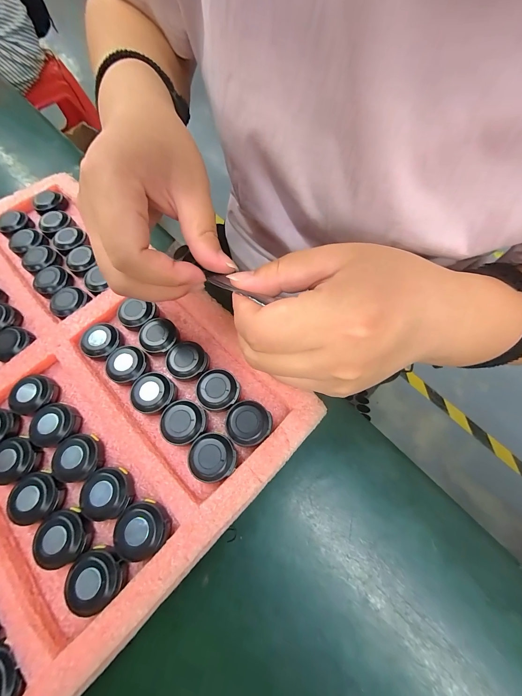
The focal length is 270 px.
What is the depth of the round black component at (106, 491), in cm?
17.1
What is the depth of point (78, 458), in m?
0.17
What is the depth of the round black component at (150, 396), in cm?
19.3
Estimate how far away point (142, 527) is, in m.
0.15
